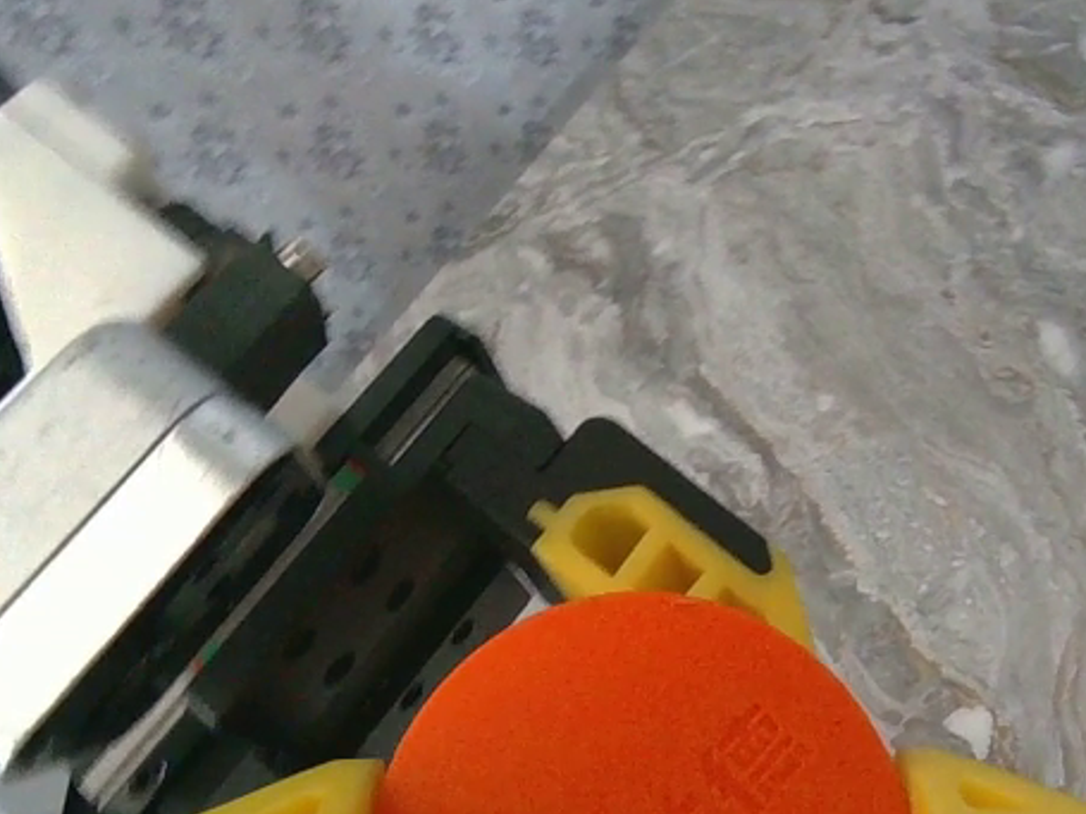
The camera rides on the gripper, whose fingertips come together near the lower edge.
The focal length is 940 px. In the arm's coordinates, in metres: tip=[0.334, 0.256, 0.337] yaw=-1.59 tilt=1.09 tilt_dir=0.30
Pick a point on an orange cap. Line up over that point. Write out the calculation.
Orange cap: at (640, 812)
Spot straight below the gripper: (636, 807)
Gap right in the picture ≈ 0.007 m
Gap up in the picture ≈ -0.003 m
Picture right, in the arm's axes = (cos(yaw), sin(yaw)) = (cos(-1.59), sin(-1.59)) = (-0.019, -1.000)
Picture up, in the arm's axes = (-sin(yaw), cos(yaw)) = (1.000, -0.019)
Move = gap right × picture right + gap up × picture up = 0.007 × (-0.019, -1.000) + (-0.003) × (1.000, -0.019) = (-0.003, -0.007) m
Goal = tip + move = (0.334, 0.256) + (-0.003, -0.007) = (0.331, 0.249) m
Length of the move = √((-0.003)² + (-0.007)²) = 0.008 m
Lined up before the move (within 0.02 m)? 0.008 < 0.02, so yes
